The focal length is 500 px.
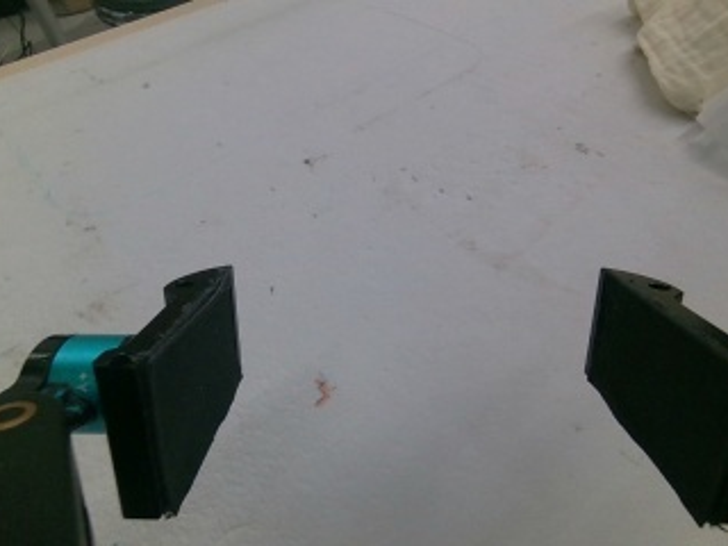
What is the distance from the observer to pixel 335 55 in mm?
350

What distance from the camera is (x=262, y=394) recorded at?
0.178 m

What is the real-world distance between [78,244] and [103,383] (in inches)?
7.83

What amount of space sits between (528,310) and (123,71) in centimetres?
32.9

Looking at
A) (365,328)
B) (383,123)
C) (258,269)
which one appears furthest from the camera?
(383,123)

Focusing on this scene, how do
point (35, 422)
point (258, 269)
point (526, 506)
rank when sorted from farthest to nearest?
point (258, 269)
point (526, 506)
point (35, 422)

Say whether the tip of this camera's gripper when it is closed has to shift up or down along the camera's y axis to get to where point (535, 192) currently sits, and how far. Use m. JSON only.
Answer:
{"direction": "up", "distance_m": 0.047}

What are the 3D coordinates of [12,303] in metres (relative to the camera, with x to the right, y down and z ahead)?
(-0.153, 0.013, 0.214)

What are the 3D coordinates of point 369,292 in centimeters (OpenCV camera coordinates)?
(0.2, 0.8, 20.6)

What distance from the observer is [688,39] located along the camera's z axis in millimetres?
285

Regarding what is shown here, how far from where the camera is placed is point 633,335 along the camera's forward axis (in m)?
0.087

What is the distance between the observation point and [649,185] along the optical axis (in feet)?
0.788

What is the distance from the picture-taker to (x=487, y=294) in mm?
202

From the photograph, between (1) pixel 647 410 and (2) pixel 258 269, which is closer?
(1) pixel 647 410

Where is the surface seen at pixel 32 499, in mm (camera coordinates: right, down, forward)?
(-34, 23, 51)

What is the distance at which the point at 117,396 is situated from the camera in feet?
0.222

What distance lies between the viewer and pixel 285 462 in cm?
16.1

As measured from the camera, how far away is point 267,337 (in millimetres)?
194

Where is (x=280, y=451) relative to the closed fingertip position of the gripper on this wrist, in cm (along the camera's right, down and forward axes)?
(-3.8, 5.2, 5.0)

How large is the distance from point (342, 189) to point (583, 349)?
0.135 meters

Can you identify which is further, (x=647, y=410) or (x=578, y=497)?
(x=578, y=497)

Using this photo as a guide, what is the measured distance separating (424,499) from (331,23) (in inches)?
14.09

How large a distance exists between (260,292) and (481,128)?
0.523 ft

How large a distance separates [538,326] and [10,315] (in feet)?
0.719

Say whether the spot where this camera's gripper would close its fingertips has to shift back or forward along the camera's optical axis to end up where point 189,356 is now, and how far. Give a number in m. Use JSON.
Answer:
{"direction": "back", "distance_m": 0.033}

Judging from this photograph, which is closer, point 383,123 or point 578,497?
point 578,497

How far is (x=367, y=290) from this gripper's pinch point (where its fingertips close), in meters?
0.094
